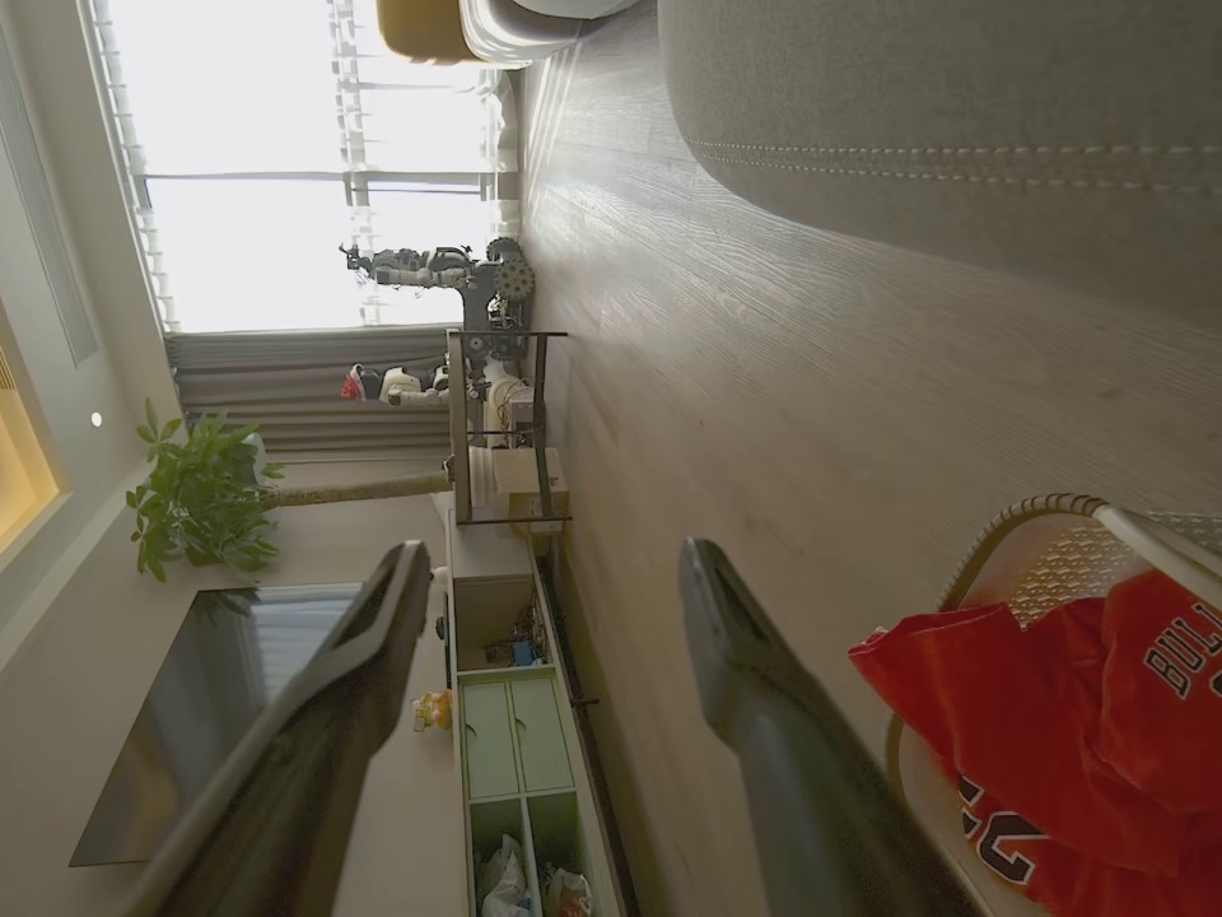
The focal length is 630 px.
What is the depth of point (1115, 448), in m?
0.45
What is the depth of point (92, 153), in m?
3.33
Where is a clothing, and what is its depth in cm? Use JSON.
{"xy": [1137, 727], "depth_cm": 32.8}
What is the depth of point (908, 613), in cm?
67.6
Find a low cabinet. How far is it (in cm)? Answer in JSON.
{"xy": [512, 750], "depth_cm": 178.0}
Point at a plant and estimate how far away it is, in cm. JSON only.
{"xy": [199, 498], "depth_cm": 352.4}
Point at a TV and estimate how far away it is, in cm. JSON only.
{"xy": [218, 689], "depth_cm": 261.9}
